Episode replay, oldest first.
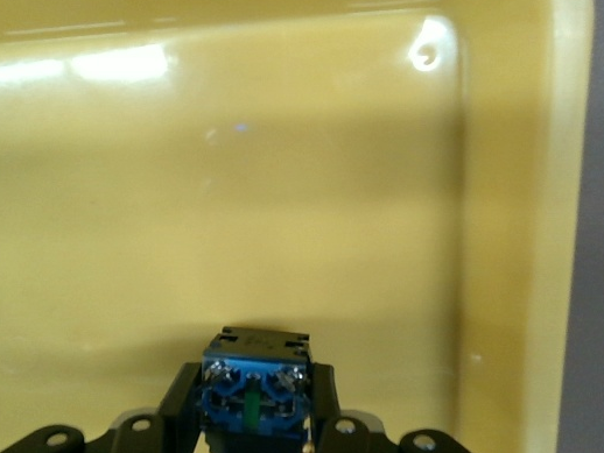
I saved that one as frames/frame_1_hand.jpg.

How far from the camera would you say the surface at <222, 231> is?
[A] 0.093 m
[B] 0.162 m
B
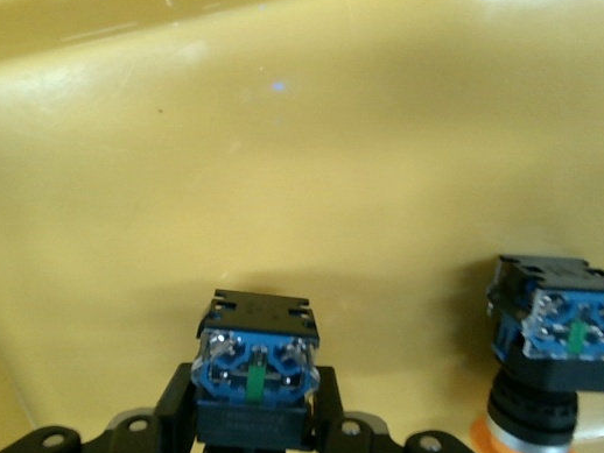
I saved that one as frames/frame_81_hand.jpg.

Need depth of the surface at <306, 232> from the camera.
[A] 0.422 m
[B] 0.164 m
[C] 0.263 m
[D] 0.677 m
B
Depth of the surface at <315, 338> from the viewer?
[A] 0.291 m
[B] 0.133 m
B
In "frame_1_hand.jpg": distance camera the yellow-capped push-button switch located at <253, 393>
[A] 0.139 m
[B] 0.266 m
A
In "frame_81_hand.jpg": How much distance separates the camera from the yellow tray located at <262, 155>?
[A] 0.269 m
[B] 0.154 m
B
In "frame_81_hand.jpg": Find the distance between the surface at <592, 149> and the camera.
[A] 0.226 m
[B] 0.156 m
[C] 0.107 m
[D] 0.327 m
B
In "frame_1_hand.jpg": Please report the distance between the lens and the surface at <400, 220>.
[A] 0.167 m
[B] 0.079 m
A
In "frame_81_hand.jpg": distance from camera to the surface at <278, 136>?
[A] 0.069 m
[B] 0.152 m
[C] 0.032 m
B
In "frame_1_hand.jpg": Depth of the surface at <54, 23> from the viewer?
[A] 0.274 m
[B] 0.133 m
B
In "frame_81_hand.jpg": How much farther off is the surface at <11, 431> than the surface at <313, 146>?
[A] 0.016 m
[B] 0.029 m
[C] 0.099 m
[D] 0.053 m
B
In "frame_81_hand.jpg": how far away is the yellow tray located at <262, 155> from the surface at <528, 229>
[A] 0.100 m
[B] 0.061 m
A
